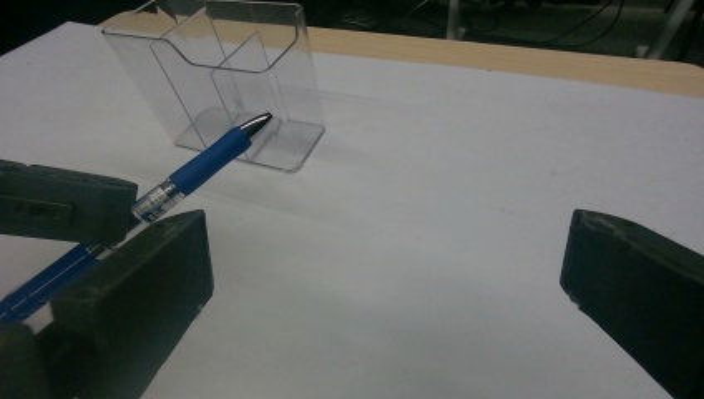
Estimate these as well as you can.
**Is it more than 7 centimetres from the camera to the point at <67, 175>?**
yes

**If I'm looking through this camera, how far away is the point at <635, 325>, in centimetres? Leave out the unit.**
6.9

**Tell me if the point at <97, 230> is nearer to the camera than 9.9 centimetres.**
no

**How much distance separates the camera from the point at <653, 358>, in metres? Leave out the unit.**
0.066

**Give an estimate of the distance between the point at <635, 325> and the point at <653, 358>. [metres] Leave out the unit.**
0.006

